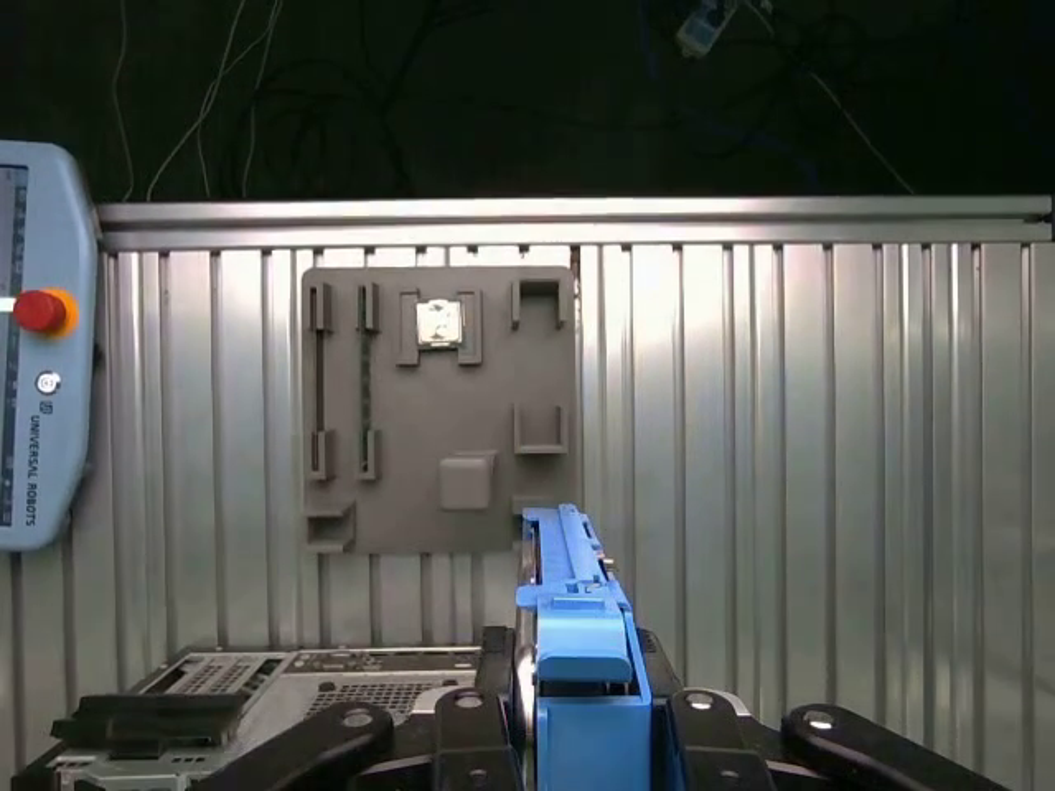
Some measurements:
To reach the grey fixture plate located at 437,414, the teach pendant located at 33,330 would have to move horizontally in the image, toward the right.
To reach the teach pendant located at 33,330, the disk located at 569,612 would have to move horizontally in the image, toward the left.
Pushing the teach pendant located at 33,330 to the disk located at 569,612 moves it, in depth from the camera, closer
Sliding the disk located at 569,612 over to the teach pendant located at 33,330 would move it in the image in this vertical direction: up.
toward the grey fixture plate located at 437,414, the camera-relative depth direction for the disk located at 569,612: farther
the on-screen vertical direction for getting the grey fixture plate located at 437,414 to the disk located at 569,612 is down
